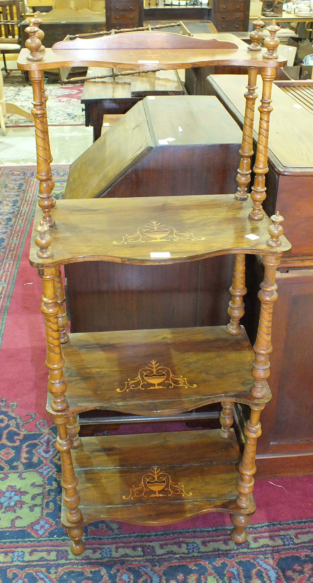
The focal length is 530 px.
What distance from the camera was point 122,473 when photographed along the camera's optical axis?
1.87m

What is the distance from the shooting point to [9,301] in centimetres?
314

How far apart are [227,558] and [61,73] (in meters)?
6.64

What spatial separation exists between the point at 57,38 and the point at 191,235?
755 centimetres

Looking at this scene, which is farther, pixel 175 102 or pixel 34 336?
pixel 34 336

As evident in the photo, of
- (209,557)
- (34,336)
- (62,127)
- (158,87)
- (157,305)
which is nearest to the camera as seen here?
(209,557)

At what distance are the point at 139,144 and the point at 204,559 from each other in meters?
1.50

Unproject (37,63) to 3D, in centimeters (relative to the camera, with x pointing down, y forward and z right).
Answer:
(-55, 126, -28)

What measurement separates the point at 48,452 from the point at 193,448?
0.64 metres

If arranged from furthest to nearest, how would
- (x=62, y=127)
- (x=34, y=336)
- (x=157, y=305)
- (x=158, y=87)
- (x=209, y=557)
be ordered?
(x=62, y=127)
(x=158, y=87)
(x=34, y=336)
(x=157, y=305)
(x=209, y=557)

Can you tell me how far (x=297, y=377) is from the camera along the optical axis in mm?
1886

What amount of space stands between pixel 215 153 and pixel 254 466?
1.09m

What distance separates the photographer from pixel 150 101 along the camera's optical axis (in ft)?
7.95

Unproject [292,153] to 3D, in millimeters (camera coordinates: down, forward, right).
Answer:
(-422, 1614, 417)

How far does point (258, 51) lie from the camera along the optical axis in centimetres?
140

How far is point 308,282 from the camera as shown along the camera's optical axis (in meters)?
1.69

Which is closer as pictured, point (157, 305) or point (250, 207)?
point (250, 207)

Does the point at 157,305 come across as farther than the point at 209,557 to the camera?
Yes

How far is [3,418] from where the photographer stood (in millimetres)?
2363

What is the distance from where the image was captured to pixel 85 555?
5.94 feet

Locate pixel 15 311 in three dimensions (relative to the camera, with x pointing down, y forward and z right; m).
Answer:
(0.11, 3.05, -0.82)

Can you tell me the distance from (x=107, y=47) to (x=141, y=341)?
0.92m

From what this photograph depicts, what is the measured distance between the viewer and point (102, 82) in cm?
431
